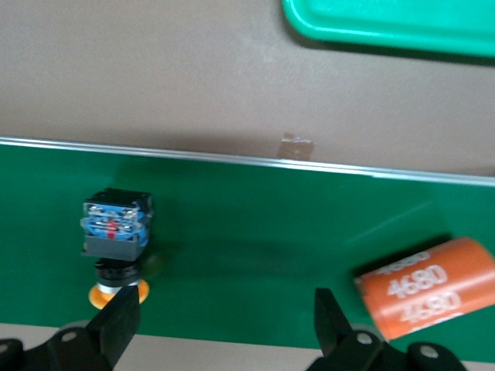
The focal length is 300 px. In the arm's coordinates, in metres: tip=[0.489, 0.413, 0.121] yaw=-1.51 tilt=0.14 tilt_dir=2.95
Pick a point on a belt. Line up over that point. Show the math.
Belt: at (232, 247)
Going straight down, the gripper lands at: (236, 250)
Gap right in the picture ≈ -0.003 m
Gap up in the picture ≈ 0.002 m
Picture right, in the arm's axes = (cos(yaw), sin(yaw)) = (cos(-1.51), sin(-1.51)) = (0.061, -0.998)
Picture up, in the arm's axes = (-sin(yaw), cos(yaw)) = (0.998, 0.061)
Move = gap right × picture right + gap up × picture up = -0.003 × (0.061, -0.998) + 0.002 × (0.998, 0.061) = (0.002, 0.003) m
Target = tip + move = (0.489, 0.413) + (0.002, 0.003) = (0.491, 0.416) m
Distance to move = √(0.002² + 0.003²) = 0.004 m
Lined up already (within 0.02 m)? 0.004 < 0.02, so yes
